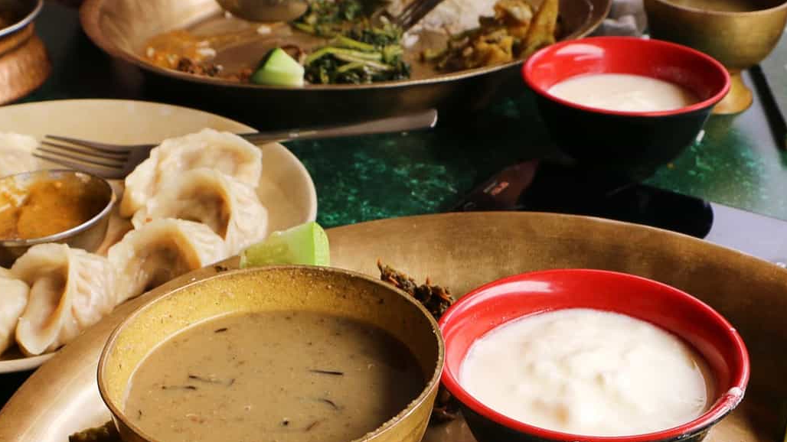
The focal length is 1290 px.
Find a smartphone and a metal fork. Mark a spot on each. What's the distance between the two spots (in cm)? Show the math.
Smartphone: pixel (648, 209), depth ≈ 49.4 cm
Metal fork: pixel (139, 153), depth ≈ 53.3 cm
Offset in the image plane ≈ 20.6 cm
Depth offset = 53.3 − 49.4 = 3.9 cm
Distance = √(offset in the image plane² + depth offset²) = √(20.6² + 3.9²) = 21.0 cm
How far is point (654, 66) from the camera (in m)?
0.543
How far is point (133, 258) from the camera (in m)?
0.466
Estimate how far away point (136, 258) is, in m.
0.467
